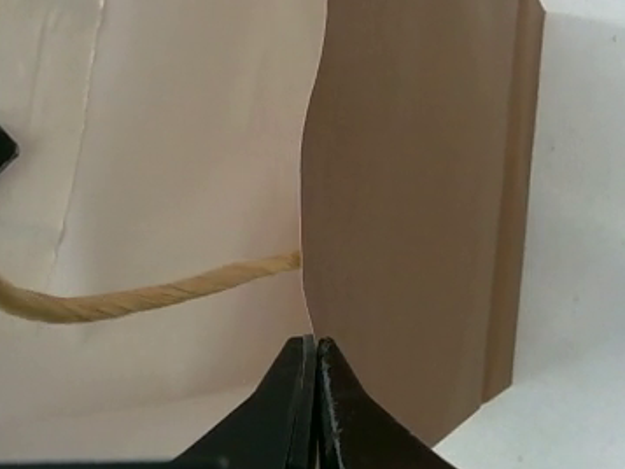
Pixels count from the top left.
3D dist pixel (21, 6) to pixel (361, 464) = 196mm
depth to pixel (21, 6) = 218mm
depth at pixel (608, 184) = 359mm
